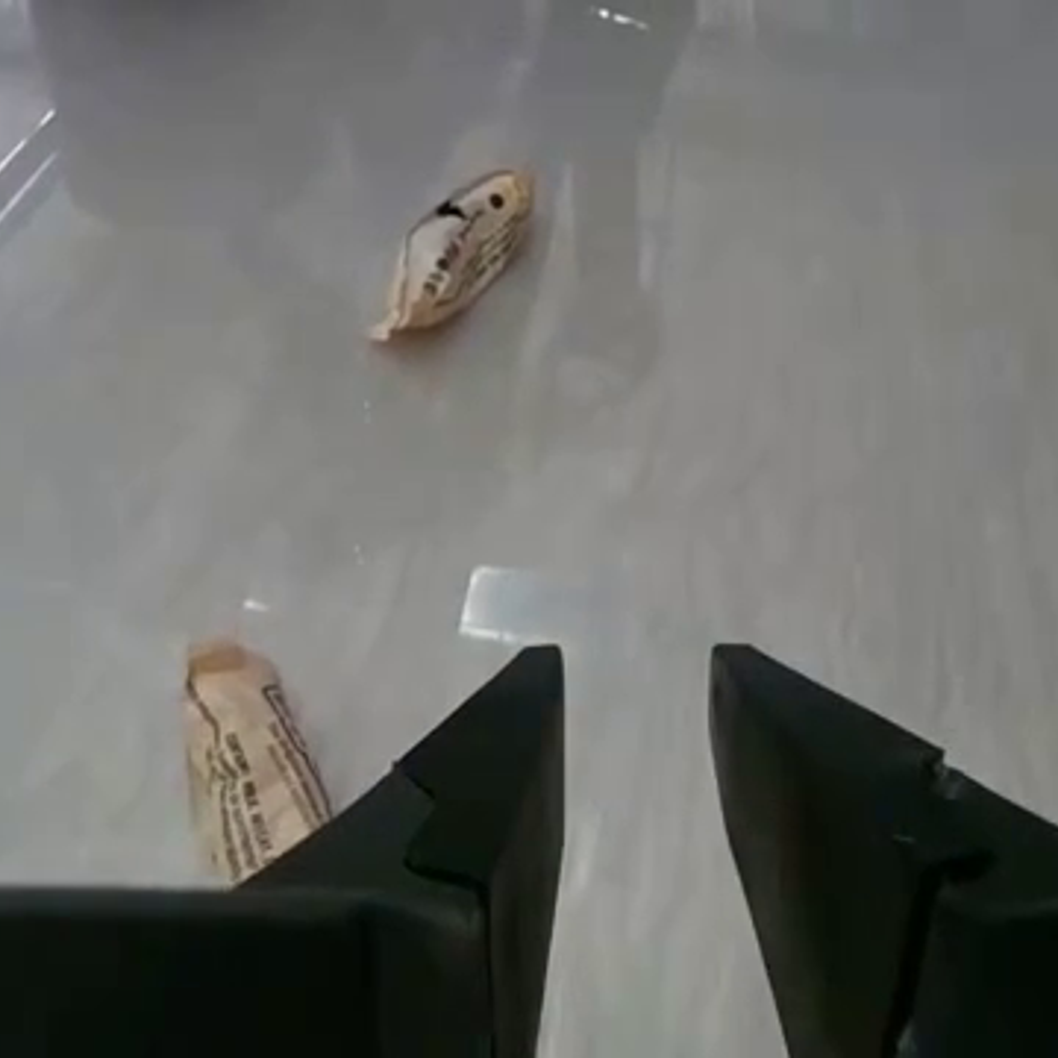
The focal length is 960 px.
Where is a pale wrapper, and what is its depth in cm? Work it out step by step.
Position in the image: (459, 248)
Endpoints: (418, 222), (484, 289)
Apparent size = sqrt((484 - 418)^2 + (289 - 222)^2) = 94 px
Real size: about 2.8 cm
Distance from the camera = focal length * real size / apparent size = 960 * 2.8 / 94 = 28.6 cm
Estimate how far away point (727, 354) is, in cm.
28.9
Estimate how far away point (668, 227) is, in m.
0.328
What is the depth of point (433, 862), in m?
0.060
